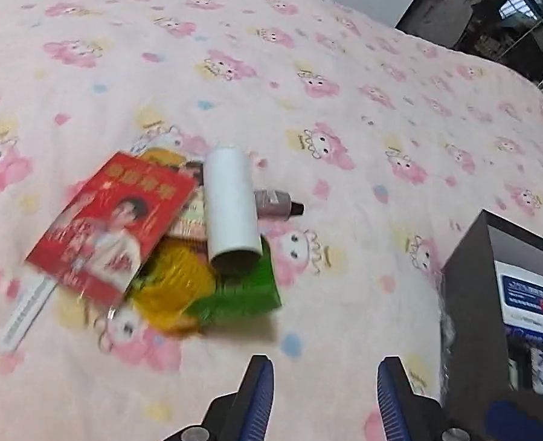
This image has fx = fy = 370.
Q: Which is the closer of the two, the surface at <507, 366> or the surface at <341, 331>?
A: The surface at <507, 366>
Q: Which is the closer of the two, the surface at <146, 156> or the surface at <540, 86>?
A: The surface at <146, 156>
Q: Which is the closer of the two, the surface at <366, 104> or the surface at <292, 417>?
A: The surface at <292, 417>
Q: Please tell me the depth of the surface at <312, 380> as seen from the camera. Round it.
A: 26 cm
